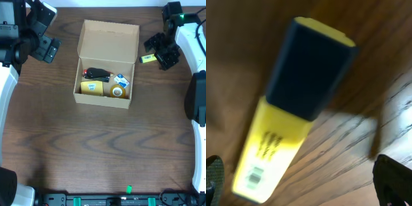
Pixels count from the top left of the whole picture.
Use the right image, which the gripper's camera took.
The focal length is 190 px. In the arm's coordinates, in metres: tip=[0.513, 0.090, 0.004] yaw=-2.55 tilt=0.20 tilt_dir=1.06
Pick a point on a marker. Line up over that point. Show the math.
Marker: at (298, 98)
Going straight down, the gripper lands at: (300, 150)
Gap right in the image ≈ 0.001 m
Gap up in the image ≈ 0.044 m
Image right, in the arm's axes = (cos(yaw), sin(yaw)) = (cos(-2.55), sin(-2.55)) = (-0.830, -0.558)
Image up, in the arm's axes = (-sin(yaw), cos(yaw)) = (0.558, -0.830)
Move = gap right × image right + gap up × image up = 0.001 × (-0.830, -0.558) + 0.044 × (0.558, -0.830) = (0.024, -0.037) m
New position = tip + move = (0.513, 0.090) + (0.024, -0.037) = (0.537, 0.053) m
Length of the move = √(0.024² + (-0.037)²) = 0.044 m
Lined up before moving (within 0.02 m)? 0.044 ≥ 0.02, so no
